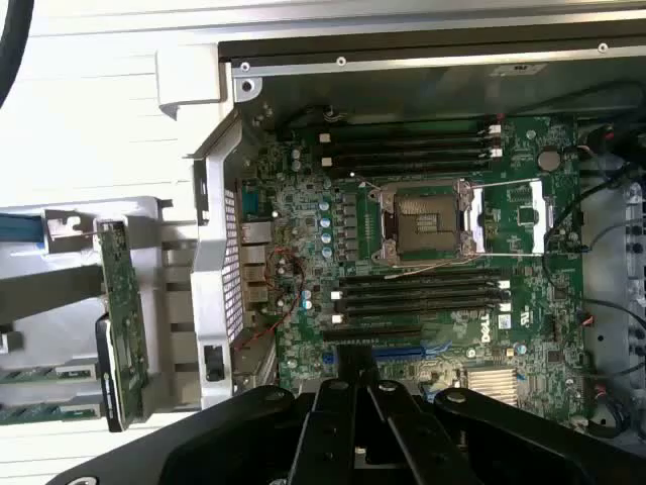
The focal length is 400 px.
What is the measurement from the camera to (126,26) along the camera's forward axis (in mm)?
369

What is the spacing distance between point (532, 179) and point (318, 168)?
19.6 centimetres

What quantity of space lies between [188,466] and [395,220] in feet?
0.990

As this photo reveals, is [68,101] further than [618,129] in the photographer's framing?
Yes

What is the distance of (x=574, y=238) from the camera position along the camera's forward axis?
1.186 ft

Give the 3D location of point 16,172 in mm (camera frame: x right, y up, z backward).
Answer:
(-291, 71, -374)

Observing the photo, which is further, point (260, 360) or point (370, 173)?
point (370, 173)

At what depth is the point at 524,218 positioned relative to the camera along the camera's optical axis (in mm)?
363

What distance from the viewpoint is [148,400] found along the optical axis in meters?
0.351

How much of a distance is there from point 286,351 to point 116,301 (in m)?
0.150

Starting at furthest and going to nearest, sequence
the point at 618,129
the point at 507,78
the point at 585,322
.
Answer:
1. the point at 585,322
2. the point at 618,129
3. the point at 507,78

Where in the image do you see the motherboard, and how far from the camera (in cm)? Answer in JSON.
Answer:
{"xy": [424, 254], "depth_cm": 36.2}

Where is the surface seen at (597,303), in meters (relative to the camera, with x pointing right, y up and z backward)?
(0.257, -0.053, -0.369)

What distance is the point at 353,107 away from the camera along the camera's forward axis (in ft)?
1.033

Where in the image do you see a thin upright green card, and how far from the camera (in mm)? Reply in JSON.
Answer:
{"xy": [124, 323], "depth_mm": 320}

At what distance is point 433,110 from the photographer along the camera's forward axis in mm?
338

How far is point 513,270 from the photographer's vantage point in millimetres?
365

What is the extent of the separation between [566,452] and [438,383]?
0.307m

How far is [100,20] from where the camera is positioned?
14.52 inches
